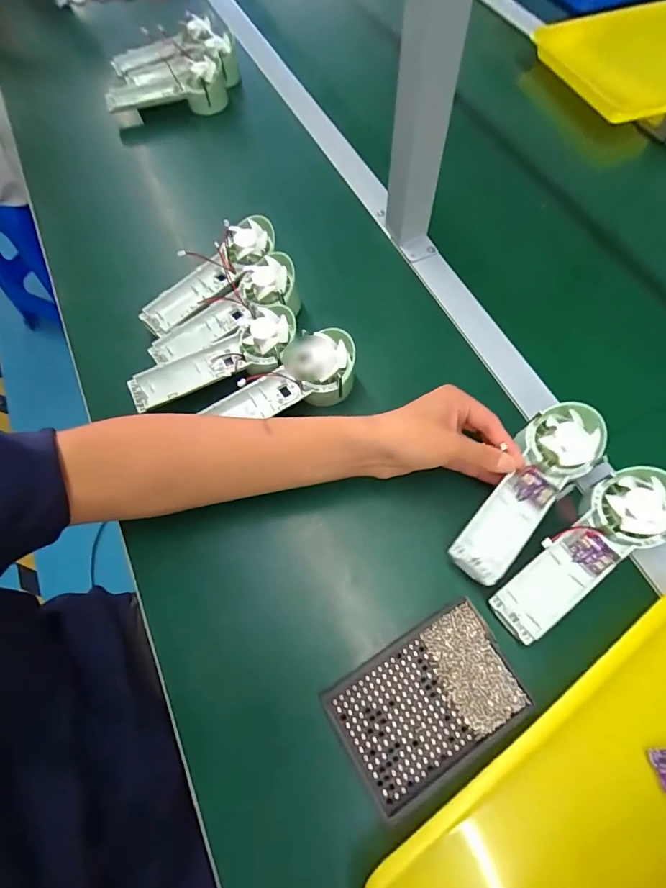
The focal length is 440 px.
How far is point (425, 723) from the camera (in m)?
0.325
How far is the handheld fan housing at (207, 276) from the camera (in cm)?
49.9
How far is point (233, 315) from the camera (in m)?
0.465
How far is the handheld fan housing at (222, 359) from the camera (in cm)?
45.3
